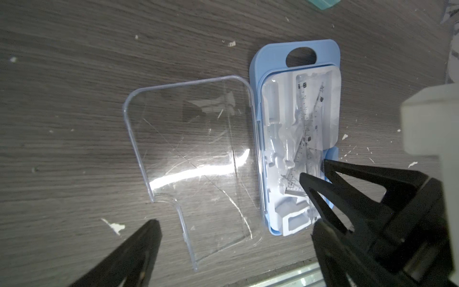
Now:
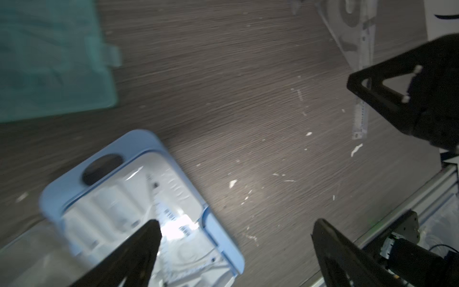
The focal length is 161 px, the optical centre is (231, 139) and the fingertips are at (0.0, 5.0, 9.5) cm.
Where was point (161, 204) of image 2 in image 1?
[316, 118]
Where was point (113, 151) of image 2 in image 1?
[313, 48]
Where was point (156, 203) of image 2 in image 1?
[315, 115]
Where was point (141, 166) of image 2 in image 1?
[323, 75]
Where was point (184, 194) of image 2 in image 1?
[330, 123]
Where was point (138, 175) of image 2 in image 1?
[317, 81]
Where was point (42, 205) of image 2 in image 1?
[254, 62]
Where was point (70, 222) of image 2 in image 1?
[264, 88]
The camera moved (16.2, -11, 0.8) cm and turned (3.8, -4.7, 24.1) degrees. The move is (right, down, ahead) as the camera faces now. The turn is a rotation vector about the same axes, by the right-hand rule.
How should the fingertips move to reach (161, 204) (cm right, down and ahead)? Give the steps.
In image 1: (316, 118)
Lens distortion: small
Corrected for the turn = (316, 118) rotated by (-3.8, 4.7, -24.1) degrees = (317, 91)
Shift in x = 317 − 161 = 156 px
Pixels from centre = 317 − 231 = 86 px
Depth = (focal length × move right − pixels from centre × move ahead) ÷ shift = (161 × 16.2 − 86 × 0.8) ÷ 156 = (2608.2 − 68.8) ÷ 156 = 2539.4 ÷ 156 = 16.3 cm
Right of the camera ≈ -7.1 cm
Down from the camera ≈ 6.1 cm
Offset = (right, down, depth) − fingertips = (-7.1, 6.1, 16.3) − (0.0, 5.0, 9.5) = (-7.1, 1.1, 6.8) cm
Between the fingers? no
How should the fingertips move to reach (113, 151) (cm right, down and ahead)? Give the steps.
In image 1: (313, 48)
Lens distortion: small
Corrected for the turn = (313, 48) rotated by (-3.8, 4.7, -24.1) degrees = (283, 31)
Shift in x = 283 − 113 = 170 px
Pixels from centre = 283 − 231 = 52 px
Depth = (focal length × move right − pixels from centre × move ahead) ÷ shift = (161 × 16.2 − 52 × 0.8) ÷ 170 = (2608.2 − 41.6) ÷ 170 = 2566.6 ÷ 170 = 15.1 cm
Right of the camera = (x − centre x) × depth ÷ focal length = (113 − 231) × 15.1 ÷ 161 = -11.1 cm
Down from the camera = (y − centre y) × depth ÷ focal length = (151 − 139) × 15.1 ÷ 161 = 1.1 cm
Offset = (right, down, depth) − fingertips = (-11.1, 1.1, 15.1) − (0.0, 5.0, 9.5) = (-11.1, -3.9, 5.6) cm
Between the fingers? no
